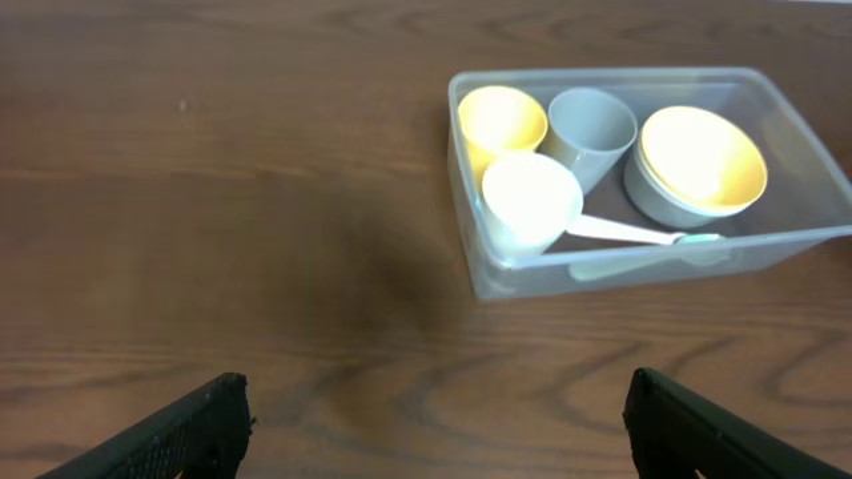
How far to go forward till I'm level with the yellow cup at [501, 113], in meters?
0.325 m.
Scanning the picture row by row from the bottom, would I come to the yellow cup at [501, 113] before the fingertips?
No.
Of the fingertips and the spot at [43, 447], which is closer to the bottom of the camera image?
The spot at [43, 447].
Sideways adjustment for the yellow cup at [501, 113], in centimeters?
Right: 6.4 cm.
